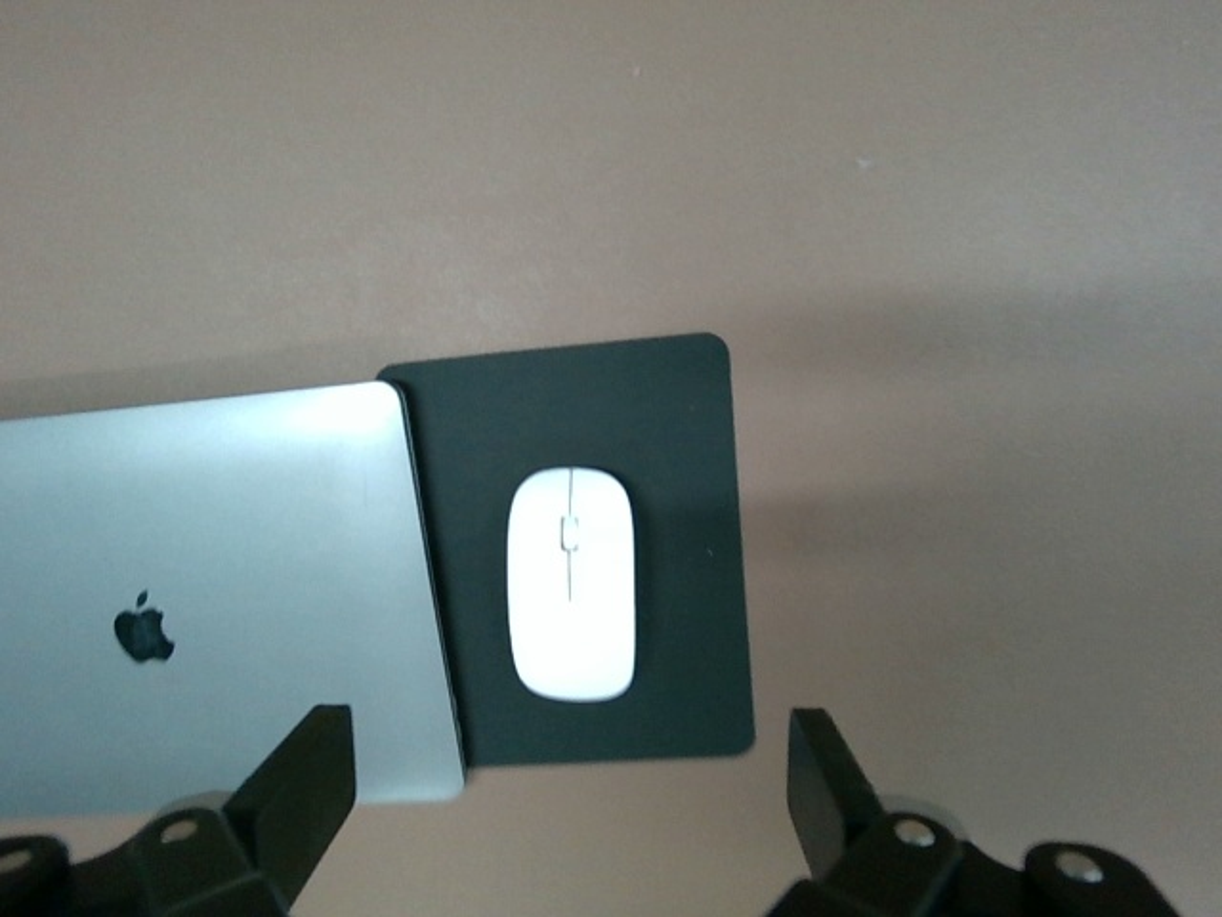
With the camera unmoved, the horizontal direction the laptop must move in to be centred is right.
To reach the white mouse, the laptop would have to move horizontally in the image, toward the right.
